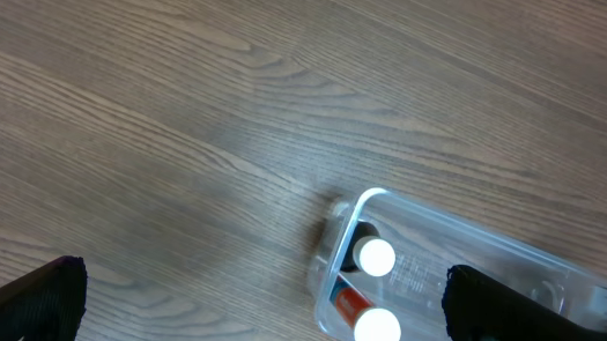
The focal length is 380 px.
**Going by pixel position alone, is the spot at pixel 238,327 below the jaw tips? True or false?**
True.

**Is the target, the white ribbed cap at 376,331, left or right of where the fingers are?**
From what I can see, right.

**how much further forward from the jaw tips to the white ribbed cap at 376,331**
11.4 cm or so.

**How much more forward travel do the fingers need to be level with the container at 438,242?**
Around 26.3 cm forward.

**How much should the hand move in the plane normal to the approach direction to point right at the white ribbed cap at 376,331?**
Move the gripper 8.2 cm right and 16.9 cm down.

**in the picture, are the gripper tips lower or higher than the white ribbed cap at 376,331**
In the picture, the gripper tips appear higher than the white ribbed cap at 376,331.

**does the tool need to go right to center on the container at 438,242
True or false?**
true

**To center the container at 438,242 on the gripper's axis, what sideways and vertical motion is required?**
In the gripper's frame, pointing the fingers straight at the container at 438,242 calls for a shift of 19.9 cm right and 21.4 cm down.

